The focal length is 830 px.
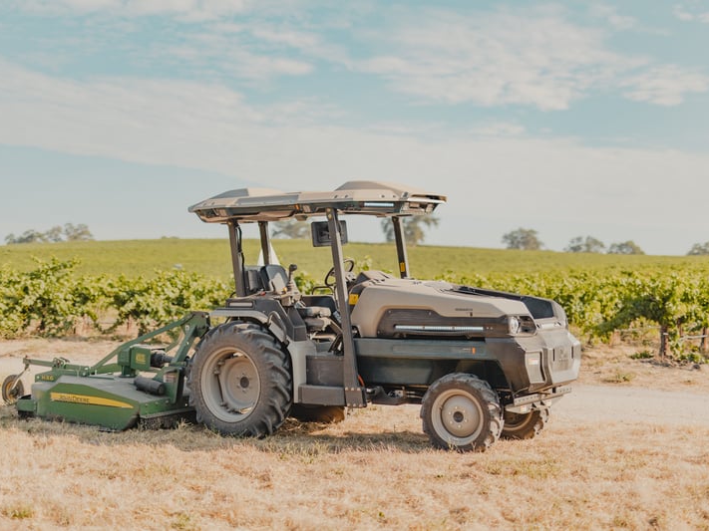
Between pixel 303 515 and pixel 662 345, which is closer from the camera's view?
pixel 303 515

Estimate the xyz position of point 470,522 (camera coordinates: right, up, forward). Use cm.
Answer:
(80, -179, 576)

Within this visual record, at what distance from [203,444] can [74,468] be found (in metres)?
1.32

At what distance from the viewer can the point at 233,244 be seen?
30.1 ft

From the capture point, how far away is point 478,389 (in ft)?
24.8

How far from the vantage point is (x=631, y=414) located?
10682 mm

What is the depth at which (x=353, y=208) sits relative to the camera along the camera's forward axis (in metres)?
8.25

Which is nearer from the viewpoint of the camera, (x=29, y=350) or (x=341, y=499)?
(x=341, y=499)

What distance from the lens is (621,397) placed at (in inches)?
486

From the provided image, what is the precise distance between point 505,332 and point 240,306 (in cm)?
288

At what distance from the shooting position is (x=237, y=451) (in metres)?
7.77

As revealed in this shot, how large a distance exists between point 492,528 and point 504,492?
70cm

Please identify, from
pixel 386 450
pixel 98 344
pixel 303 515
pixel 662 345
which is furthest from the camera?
pixel 98 344

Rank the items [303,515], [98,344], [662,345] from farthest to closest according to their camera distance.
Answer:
[98,344], [662,345], [303,515]

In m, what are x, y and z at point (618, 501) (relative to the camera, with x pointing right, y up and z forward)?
(1.95, -1.74, 6.12)

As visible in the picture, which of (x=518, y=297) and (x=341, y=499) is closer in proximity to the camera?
(x=341, y=499)

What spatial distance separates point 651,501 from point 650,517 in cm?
31

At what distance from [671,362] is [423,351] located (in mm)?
9584

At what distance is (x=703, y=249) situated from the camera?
77.1m

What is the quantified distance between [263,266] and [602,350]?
1043 centimetres

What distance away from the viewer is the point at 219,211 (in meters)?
8.95

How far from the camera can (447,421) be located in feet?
25.5

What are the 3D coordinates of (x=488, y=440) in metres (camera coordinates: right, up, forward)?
(1.22, -1.60, 7.54)
